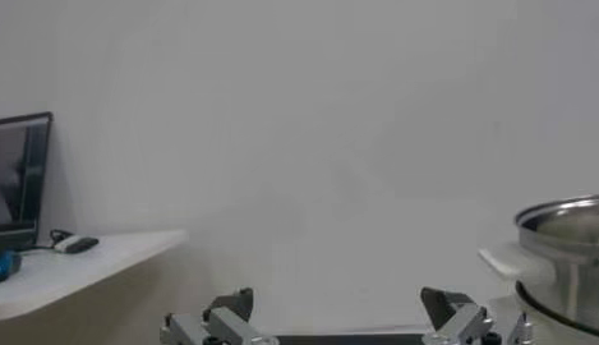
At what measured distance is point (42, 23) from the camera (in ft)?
2.61

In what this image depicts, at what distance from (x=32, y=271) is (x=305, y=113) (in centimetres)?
44.8

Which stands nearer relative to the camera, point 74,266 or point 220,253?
point 74,266

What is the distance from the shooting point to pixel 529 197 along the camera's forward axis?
64.8 cm

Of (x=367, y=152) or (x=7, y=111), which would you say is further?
(x=7, y=111)

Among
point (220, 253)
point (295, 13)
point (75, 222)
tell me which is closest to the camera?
point (295, 13)

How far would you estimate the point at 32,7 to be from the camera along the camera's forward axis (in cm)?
79.7

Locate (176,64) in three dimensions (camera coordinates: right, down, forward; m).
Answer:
(-0.212, -0.186, 0.749)

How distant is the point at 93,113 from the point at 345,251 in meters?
0.52

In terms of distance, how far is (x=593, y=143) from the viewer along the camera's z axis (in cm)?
62.5

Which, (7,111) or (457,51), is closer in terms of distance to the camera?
(457,51)

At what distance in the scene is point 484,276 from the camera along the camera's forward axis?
670mm

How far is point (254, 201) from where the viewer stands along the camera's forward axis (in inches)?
28.90

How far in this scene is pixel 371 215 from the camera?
2.288 ft

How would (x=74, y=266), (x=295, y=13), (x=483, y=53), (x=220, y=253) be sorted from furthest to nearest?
(x=220, y=253), (x=295, y=13), (x=483, y=53), (x=74, y=266)

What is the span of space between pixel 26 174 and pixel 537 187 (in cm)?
88.2

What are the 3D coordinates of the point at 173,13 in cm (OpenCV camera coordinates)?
(-21.7, -27.2, 74.5)

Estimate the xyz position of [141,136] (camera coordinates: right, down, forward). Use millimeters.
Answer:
(-283, -64, 769)

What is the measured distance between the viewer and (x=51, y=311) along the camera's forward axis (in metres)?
0.83

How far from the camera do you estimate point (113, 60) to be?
0.77m

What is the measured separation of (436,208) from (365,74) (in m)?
0.25

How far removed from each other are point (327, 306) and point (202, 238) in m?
0.25

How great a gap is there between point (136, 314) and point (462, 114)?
688 mm
